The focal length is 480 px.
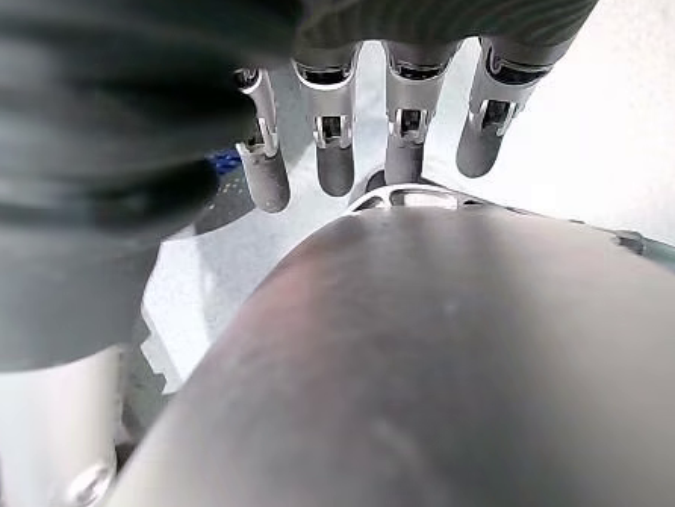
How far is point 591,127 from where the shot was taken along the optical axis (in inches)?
25.71

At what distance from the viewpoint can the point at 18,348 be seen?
10.8 cm

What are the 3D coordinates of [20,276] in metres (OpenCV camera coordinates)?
(-0.058, 0.005, 0.093)

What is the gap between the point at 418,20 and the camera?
0.08 metres

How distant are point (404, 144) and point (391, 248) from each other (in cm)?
3.6

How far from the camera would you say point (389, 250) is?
154 mm

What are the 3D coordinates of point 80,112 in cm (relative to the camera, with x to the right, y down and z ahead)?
(-3.2, -1.8, 6.6)

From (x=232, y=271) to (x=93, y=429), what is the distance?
1.869 ft

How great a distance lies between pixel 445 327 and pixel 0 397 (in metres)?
0.13

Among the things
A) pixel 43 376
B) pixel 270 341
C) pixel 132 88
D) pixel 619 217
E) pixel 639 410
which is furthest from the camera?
pixel 619 217

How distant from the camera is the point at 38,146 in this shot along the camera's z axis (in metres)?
0.07

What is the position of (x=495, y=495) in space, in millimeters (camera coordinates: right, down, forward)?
(25, 38, 71)

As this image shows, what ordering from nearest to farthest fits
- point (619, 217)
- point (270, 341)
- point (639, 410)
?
point (639, 410), point (270, 341), point (619, 217)

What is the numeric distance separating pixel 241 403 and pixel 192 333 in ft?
2.25

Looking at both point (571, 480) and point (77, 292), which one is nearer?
point (571, 480)

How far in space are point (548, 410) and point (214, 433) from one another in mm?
66

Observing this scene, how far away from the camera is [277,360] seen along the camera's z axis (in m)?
0.11

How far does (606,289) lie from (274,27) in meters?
0.12

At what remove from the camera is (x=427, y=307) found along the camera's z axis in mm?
122

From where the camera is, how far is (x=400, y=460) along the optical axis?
0.257 feet

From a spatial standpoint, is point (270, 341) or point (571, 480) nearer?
point (571, 480)

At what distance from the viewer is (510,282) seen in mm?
138

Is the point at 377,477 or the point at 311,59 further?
the point at 311,59
